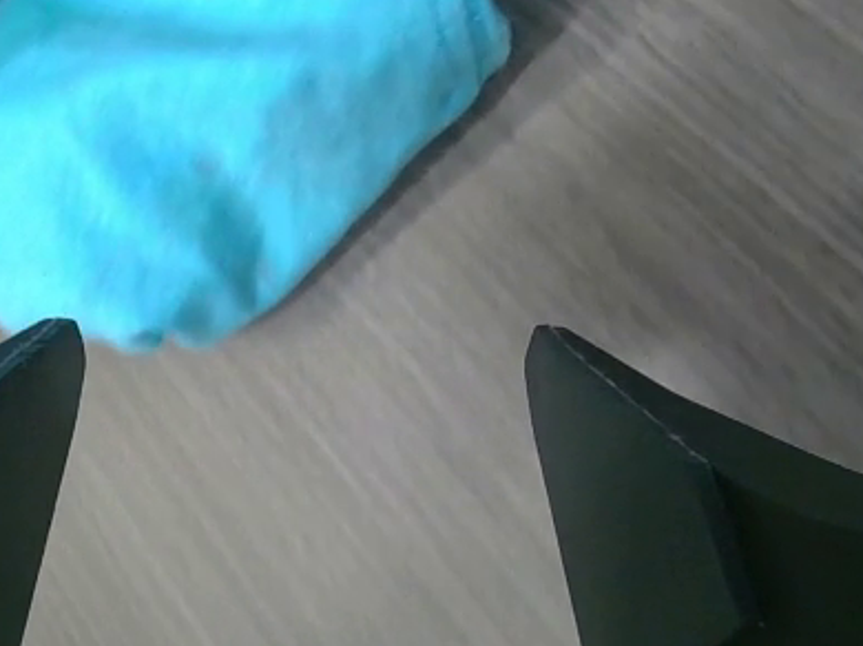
lateral move to align with the turquoise cloth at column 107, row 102 (cm):
4.4 to the left
forward reach from the jaw tips to the turquoise cloth (cm):
6.5
